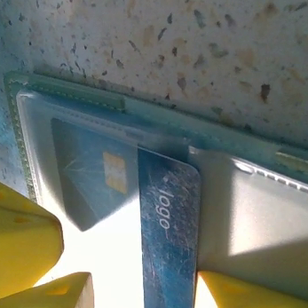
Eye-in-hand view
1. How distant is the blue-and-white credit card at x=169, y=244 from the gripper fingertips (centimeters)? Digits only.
1.4
